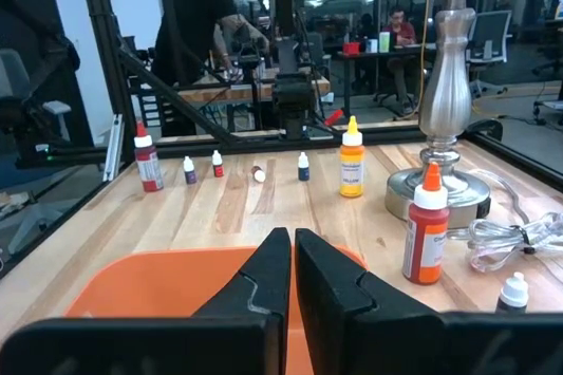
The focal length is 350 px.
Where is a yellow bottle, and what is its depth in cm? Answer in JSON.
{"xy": [352, 148], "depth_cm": 49.1}
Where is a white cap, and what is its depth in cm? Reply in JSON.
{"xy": [513, 297], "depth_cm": 26.9}
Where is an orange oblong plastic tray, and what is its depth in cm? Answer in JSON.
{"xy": [137, 289], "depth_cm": 27.8}
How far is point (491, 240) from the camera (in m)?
0.336
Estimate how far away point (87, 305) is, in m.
0.240
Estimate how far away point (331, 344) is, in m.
0.074
